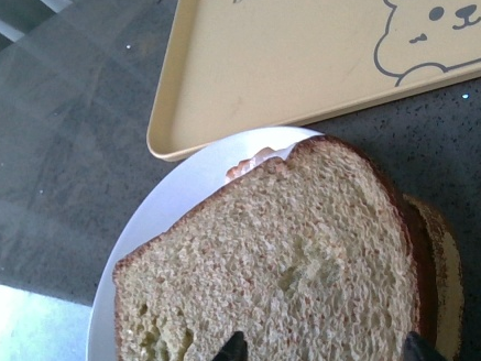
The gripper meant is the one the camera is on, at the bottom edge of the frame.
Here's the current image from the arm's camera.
Question: gripper to the plate near x=195, y=179: go left or go right?
Answer: Left.

Question: Distance of the plate near x=195, y=179 from the lens, in m?
Answer: 0.270 m.

